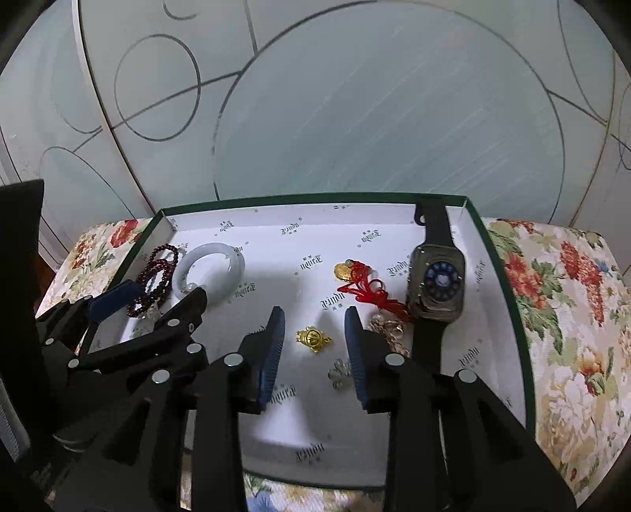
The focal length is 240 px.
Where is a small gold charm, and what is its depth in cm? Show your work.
Position in the image: (314, 338)
Endpoints: (300, 331), (324, 346)
Size in the image = √((324 - 300)² + (346 - 331)²) = 28 px
True size ≈ 1.9 cm
Distance = focal length × true size / size in the image = 240 × 1.9 / 28 = 16.3 cm
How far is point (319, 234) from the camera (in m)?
0.223
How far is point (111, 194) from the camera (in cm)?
32.8
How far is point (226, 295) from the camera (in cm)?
19.0
